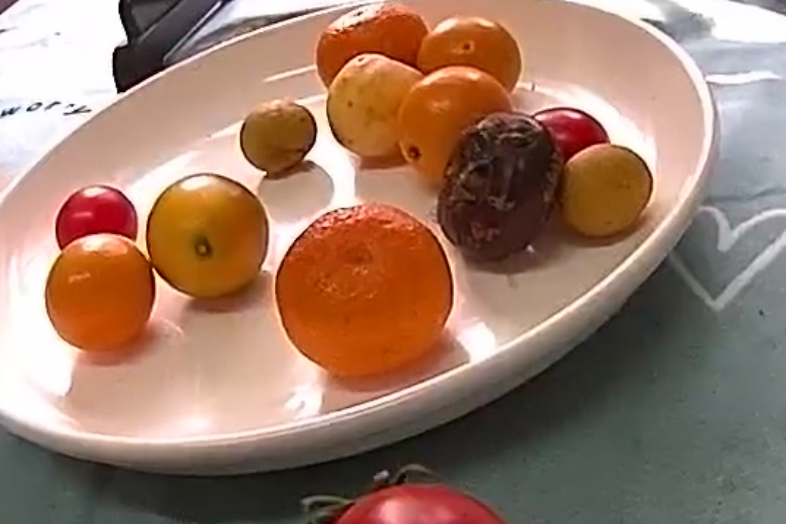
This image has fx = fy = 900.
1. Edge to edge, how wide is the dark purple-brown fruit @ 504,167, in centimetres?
That'd be about 3.1 cm.
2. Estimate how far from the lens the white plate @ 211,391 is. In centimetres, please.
The depth is 24.7 cm.
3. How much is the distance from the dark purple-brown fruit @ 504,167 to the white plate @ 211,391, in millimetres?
That's roughly 102 mm.
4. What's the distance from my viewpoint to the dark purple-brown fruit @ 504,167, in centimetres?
It's roughly 24.1 cm from the lens.
